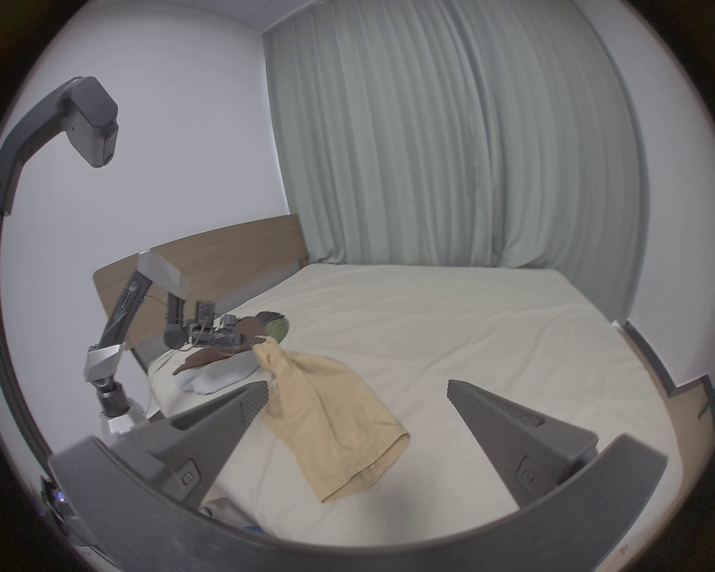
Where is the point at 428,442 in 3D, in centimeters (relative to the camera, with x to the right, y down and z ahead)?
(14.6, 31.9, 31.6)

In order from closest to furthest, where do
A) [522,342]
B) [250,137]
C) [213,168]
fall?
[522,342] → [213,168] → [250,137]

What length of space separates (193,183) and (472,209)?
1.760 meters

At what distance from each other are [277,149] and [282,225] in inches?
27.39

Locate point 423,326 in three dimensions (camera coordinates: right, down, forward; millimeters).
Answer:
(249, 149, 693)

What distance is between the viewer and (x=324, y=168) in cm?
136.2

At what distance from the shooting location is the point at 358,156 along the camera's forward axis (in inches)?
47.15

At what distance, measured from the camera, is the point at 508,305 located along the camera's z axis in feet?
2.303

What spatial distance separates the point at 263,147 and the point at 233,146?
0.984ft

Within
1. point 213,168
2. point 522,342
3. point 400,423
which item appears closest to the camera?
point 400,423

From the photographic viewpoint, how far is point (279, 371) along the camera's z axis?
44.4cm

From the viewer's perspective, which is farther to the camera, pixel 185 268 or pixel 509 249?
pixel 509 249

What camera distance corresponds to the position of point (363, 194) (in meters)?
1.318

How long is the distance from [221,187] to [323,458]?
1506 millimetres

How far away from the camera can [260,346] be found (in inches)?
20.08

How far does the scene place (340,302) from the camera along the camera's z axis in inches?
38.13

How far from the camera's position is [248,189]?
1.236 meters

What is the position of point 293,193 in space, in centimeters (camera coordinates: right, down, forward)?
(-53.9, -79.4, 150.6)

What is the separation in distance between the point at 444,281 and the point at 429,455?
0.904 m

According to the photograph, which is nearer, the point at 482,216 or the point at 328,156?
the point at 482,216

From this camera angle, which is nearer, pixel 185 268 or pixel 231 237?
pixel 185 268

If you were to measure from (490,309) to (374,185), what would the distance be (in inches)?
42.46

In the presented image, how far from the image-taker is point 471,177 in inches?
39.28
